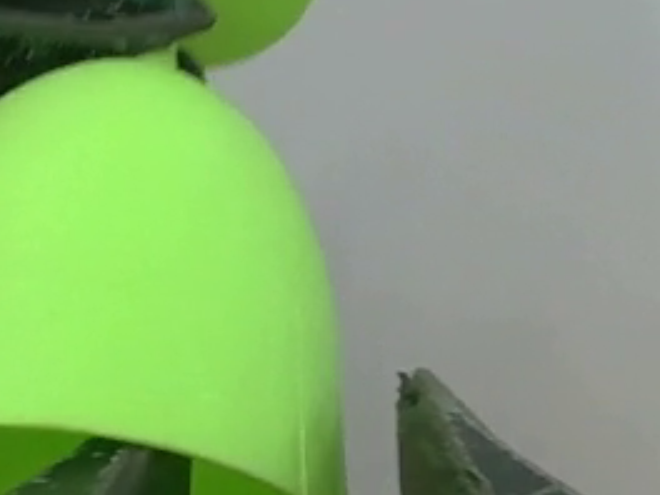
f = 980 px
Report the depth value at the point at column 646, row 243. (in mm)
471 mm
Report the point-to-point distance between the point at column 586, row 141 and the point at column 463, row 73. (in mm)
76 mm
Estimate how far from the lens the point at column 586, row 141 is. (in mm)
481 mm
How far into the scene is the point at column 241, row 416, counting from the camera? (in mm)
124 mm
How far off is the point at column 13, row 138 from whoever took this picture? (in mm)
153 mm
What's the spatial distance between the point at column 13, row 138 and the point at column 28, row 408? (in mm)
56 mm
